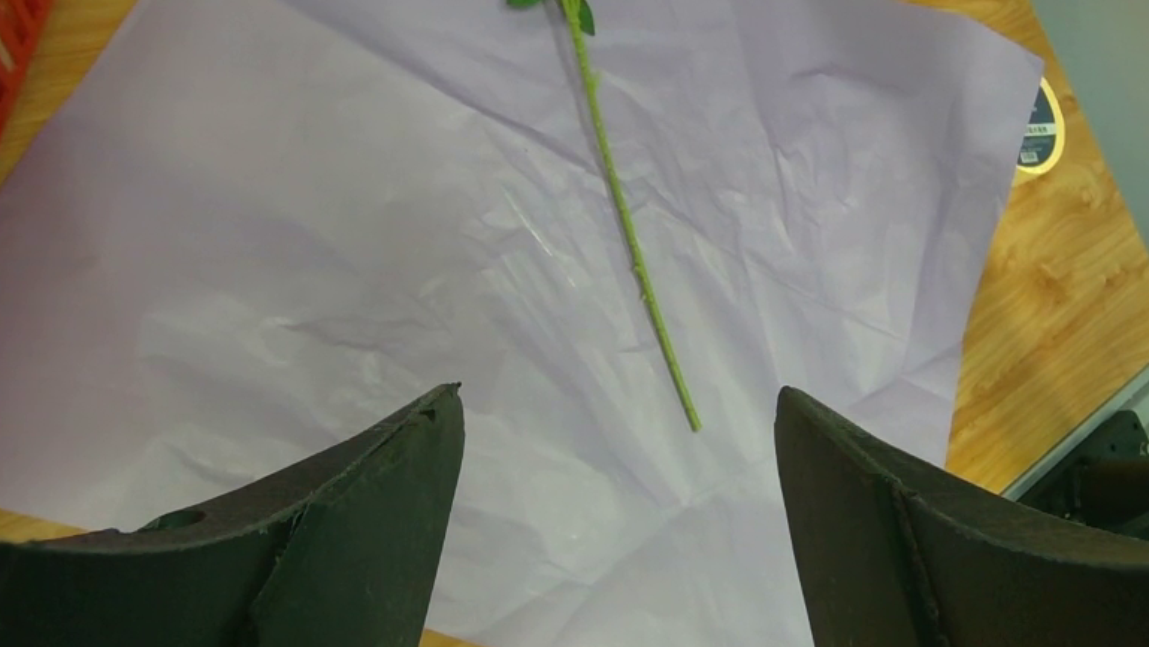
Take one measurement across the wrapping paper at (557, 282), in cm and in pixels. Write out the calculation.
True size ≈ 56.2 cm
Endpoints: (30, 150), (953, 382)
Size in pixels = √((953 - 30)² + (382 - 150)²) = 952 px
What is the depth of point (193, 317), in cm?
30.6
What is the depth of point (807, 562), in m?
0.123
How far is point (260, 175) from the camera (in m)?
0.329
